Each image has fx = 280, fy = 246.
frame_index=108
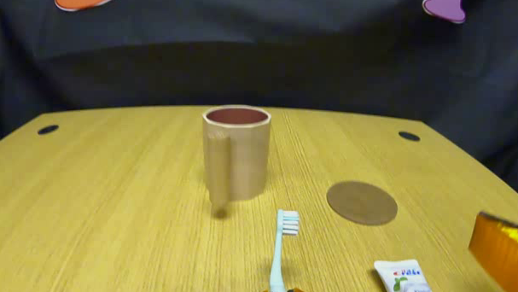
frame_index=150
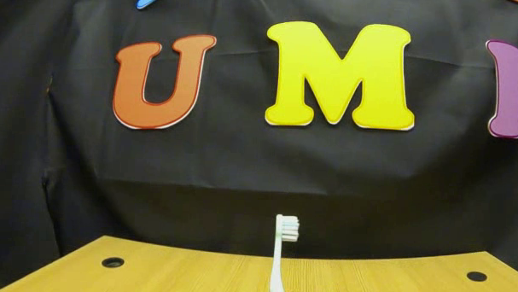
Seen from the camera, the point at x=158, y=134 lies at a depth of 62.9 centimetres.
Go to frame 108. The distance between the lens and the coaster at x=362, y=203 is 31.7 centimetres.
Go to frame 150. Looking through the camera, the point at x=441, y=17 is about 54.2 centimetres away.
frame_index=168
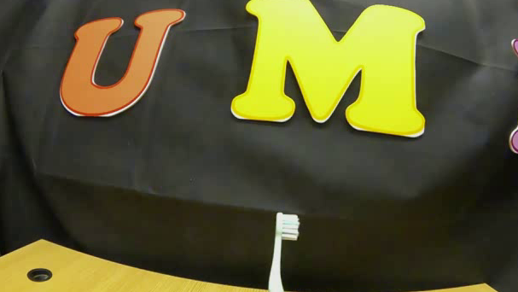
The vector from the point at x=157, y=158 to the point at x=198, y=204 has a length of 11.6 centimetres.
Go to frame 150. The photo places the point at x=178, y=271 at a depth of 48.9 centimetres.
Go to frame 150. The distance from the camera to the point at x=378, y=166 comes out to 55.3 centimetres.
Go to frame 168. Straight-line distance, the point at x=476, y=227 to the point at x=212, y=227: 53.2 centimetres.
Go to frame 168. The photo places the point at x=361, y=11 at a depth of 46.2 centimetres.
